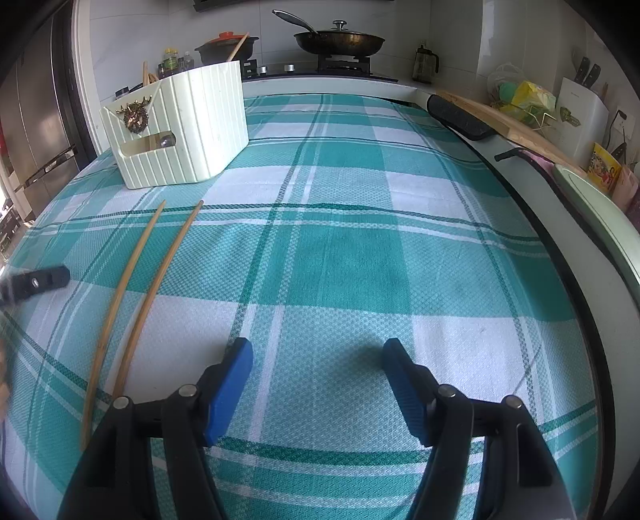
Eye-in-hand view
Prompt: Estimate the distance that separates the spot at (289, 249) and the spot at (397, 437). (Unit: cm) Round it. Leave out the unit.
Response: 13

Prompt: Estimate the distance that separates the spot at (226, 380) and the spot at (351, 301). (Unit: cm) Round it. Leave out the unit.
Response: 8

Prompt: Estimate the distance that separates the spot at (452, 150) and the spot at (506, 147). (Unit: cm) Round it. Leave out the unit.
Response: 10

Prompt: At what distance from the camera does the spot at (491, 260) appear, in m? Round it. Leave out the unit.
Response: 0.16

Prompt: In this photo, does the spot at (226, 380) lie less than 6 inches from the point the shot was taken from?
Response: Yep

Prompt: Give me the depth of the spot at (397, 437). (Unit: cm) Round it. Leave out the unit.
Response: 9

